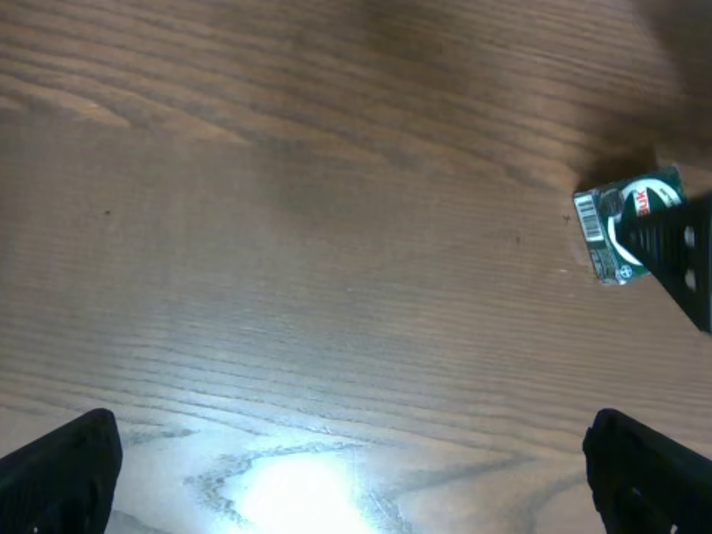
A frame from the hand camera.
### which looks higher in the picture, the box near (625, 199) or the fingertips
the box near (625, 199)

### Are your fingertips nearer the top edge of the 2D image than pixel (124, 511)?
yes

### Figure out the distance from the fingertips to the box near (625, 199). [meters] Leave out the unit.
0.284

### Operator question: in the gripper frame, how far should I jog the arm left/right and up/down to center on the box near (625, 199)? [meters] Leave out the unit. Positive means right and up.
0.174, -0.022

